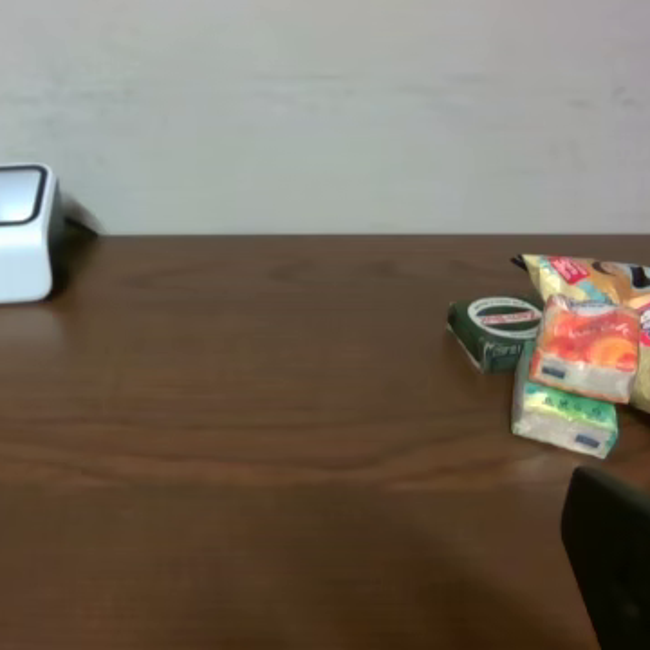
Compute the distance from the fingertips to the small green packet @ <562, 417>. I need it in centimetres. Round it. Leave out the unit.
=> 30
